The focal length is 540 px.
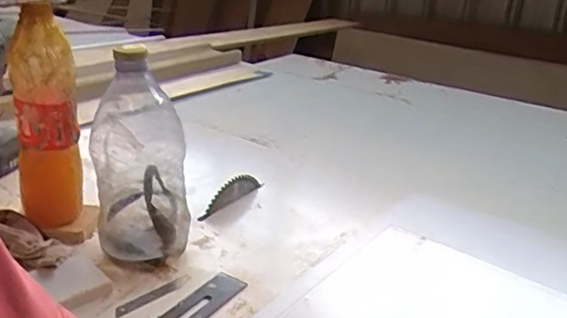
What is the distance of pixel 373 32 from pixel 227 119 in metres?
1.558

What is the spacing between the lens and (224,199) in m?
0.922

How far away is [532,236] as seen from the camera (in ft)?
3.668

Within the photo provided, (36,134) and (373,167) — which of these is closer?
(36,134)

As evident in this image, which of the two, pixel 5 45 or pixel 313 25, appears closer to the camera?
pixel 5 45

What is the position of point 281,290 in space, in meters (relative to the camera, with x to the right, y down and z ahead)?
(-0.003, 0.172, 0.701)

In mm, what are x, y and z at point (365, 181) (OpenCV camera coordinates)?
(194, 54, 1269)

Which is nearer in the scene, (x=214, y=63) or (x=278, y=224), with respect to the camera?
(x=278, y=224)

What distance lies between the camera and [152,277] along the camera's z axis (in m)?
0.701

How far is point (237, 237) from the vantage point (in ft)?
2.584

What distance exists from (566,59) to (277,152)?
205.3 cm

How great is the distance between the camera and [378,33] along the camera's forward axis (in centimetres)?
272.8

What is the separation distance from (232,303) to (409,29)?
2220mm

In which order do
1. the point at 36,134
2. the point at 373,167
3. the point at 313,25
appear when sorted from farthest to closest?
the point at 313,25, the point at 373,167, the point at 36,134

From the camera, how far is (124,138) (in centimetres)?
63.0

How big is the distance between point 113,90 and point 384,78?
1214 mm

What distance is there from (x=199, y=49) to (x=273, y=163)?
0.876 metres

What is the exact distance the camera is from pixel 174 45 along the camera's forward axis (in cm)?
189.2

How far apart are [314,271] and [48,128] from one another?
15.68 inches

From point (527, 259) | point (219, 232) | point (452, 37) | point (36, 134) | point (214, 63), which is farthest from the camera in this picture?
point (452, 37)

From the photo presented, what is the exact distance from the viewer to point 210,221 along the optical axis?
2.754 ft

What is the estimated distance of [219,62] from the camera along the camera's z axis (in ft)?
5.985

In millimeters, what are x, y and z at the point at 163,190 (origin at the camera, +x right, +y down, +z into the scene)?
(-165, 44, 740)
